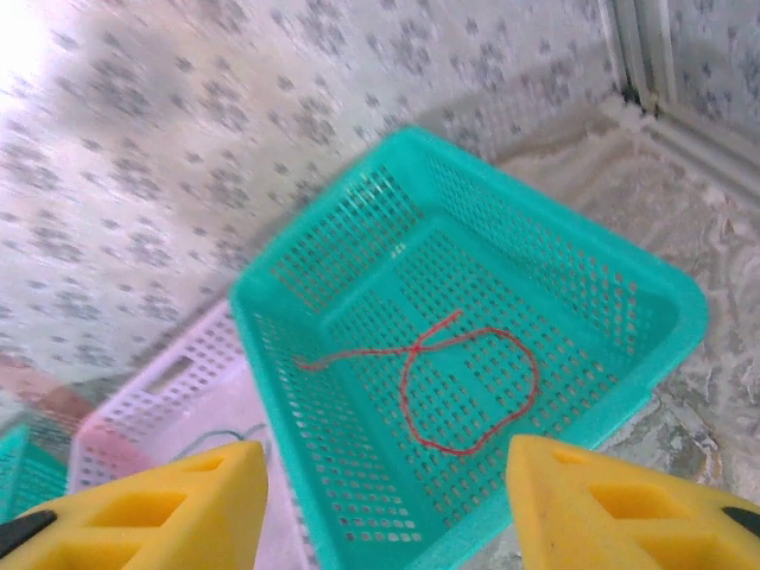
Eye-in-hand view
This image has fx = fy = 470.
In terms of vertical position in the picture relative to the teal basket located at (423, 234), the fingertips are further down.
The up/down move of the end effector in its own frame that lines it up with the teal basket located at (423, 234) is 99 millimetres down.
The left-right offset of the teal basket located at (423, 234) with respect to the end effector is 47 millimetres right.
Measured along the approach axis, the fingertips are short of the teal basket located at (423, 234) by 428 millimetres.
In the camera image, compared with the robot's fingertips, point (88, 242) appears higher.
